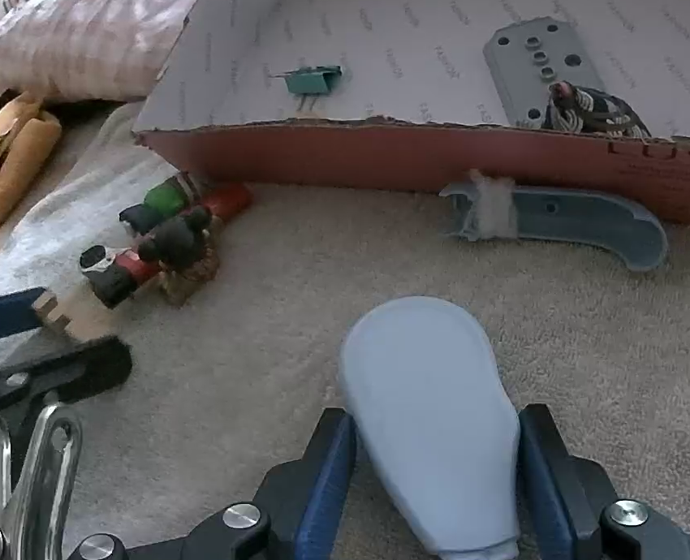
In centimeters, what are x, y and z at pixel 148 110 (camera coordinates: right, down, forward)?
(-10.2, -8.5, 23.1)

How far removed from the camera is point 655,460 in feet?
0.33

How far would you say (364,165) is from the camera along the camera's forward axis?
183 millimetres

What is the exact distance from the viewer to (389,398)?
11.8 cm

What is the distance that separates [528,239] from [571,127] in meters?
0.04

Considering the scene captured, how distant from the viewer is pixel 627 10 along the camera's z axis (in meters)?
0.18

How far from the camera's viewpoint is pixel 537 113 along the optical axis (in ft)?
0.59

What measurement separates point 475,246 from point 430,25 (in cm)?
13.1

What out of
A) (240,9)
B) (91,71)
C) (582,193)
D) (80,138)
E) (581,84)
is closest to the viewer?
(582,193)

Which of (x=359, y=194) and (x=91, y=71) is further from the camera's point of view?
(x=91, y=71)

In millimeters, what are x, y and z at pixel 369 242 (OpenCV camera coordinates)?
(9, -14, 183)

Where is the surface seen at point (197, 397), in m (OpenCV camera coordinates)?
(-0.050, 0.038, 0.159)

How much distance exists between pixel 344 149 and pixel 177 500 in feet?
0.43

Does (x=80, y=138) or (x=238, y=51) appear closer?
(x=238, y=51)

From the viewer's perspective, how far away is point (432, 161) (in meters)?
0.17

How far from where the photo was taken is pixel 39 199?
0.37 meters

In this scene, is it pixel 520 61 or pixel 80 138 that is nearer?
pixel 520 61

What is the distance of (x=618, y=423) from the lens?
0.360ft

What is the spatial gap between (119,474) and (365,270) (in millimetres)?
111

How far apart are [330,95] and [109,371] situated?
0.528ft

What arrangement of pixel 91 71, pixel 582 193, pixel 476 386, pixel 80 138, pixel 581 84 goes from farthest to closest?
pixel 80 138 → pixel 91 71 → pixel 581 84 → pixel 582 193 → pixel 476 386

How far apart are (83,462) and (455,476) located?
0.440ft

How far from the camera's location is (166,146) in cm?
22.5
